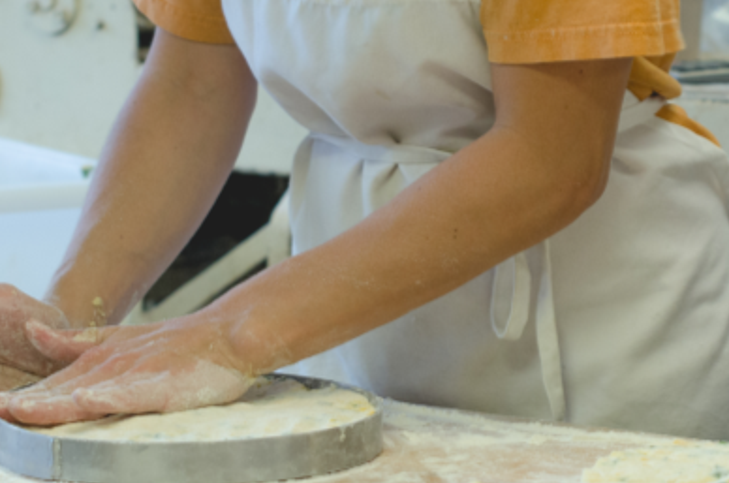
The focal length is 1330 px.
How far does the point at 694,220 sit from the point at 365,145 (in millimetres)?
360

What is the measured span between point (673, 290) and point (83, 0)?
5.82 feet

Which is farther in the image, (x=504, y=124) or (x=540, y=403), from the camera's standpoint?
(x=540, y=403)

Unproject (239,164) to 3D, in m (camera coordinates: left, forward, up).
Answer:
(0.25, 2.71, 0.16)

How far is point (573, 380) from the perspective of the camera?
1387mm

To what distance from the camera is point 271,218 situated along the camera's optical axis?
264 centimetres

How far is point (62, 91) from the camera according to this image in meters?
2.87

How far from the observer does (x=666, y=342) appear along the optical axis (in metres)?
1.40

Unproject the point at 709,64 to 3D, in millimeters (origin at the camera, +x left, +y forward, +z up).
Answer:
(-650, 2506, 333)

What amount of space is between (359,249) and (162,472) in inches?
10.5

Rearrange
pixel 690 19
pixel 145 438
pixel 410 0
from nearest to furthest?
pixel 145 438
pixel 410 0
pixel 690 19

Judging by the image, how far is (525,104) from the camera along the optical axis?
1.17 metres

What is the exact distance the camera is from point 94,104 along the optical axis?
2.83m

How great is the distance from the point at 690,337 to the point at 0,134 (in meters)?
1.99

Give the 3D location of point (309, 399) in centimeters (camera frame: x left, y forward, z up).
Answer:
(5, 117, -14)

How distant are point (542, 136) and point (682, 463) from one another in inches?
12.3

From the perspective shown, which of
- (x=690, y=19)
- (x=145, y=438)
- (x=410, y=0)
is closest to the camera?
(x=145, y=438)

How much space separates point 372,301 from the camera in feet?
3.82

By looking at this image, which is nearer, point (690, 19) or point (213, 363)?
point (213, 363)

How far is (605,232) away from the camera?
138 cm

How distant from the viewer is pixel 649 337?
138cm

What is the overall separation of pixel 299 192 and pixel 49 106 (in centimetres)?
149

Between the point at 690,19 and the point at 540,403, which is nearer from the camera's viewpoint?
the point at 540,403
